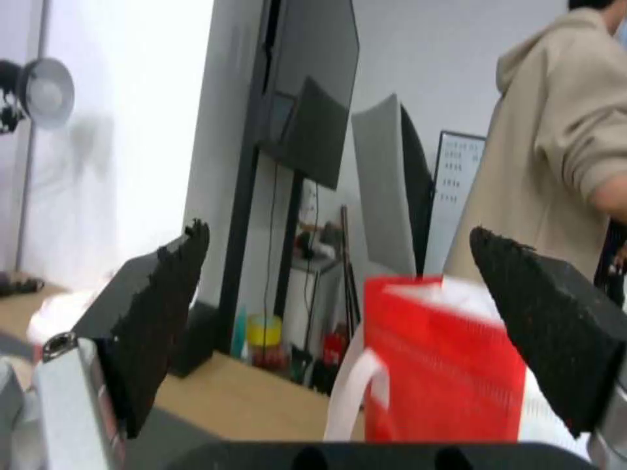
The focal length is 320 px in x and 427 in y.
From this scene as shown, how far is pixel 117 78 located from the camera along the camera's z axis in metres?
0.84

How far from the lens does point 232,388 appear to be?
0.66 m

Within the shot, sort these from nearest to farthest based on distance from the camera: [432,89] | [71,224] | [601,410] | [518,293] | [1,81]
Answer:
1. [601,410]
2. [518,293]
3. [1,81]
4. [71,224]
5. [432,89]

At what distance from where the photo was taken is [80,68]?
2.852ft

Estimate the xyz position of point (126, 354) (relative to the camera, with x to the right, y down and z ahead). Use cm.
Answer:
(-4.5, 2.1, 7.4)

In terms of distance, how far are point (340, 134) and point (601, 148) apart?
99.6 cm

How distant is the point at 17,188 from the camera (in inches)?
35.99

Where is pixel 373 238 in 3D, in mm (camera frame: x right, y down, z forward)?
(345, 19, 1847)

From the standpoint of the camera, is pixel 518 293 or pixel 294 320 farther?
pixel 294 320

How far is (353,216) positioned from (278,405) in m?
2.12

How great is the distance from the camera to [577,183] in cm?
63.8

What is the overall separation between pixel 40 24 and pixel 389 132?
1.26 meters

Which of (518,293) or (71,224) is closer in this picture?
(518,293)

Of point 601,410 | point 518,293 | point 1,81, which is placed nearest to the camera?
point 601,410

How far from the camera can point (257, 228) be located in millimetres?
1138

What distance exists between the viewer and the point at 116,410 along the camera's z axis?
2.94 inches

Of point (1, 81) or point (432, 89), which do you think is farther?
point (432, 89)

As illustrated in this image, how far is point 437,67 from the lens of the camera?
2.53 meters

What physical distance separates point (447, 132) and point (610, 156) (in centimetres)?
178.4

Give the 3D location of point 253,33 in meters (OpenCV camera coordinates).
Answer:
(-0.179, -0.442, 0.926)

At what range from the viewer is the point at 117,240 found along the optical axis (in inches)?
33.43

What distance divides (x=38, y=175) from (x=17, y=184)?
5.8 cm

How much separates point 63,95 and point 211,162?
1.164 ft
